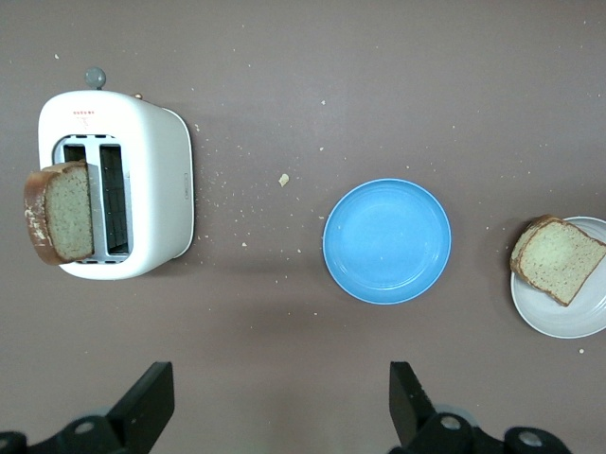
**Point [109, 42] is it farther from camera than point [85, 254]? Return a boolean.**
True

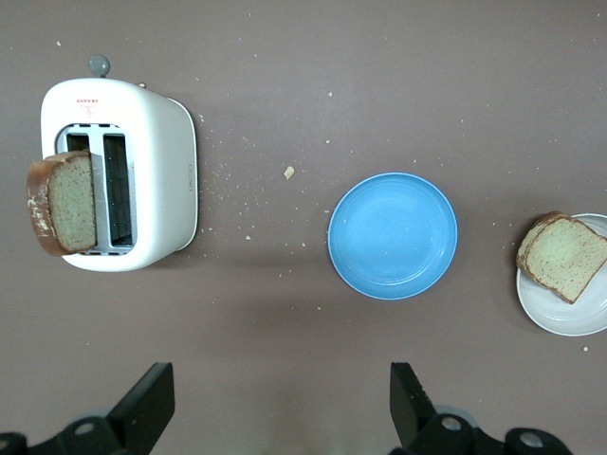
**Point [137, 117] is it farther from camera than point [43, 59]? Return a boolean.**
False

